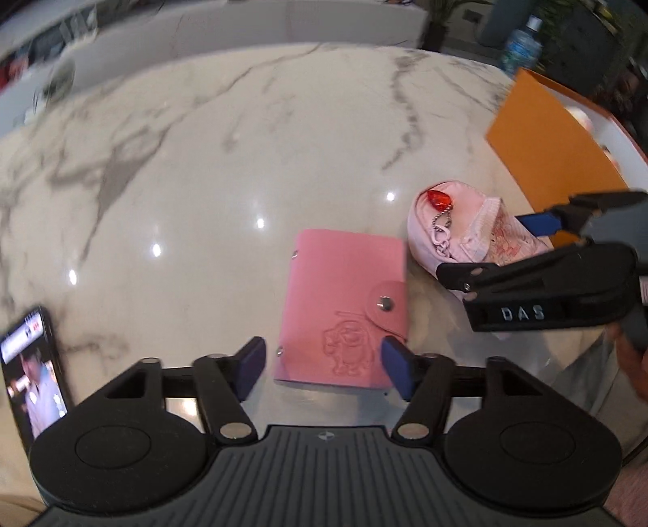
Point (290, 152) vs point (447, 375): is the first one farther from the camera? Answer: yes
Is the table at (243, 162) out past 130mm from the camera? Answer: yes
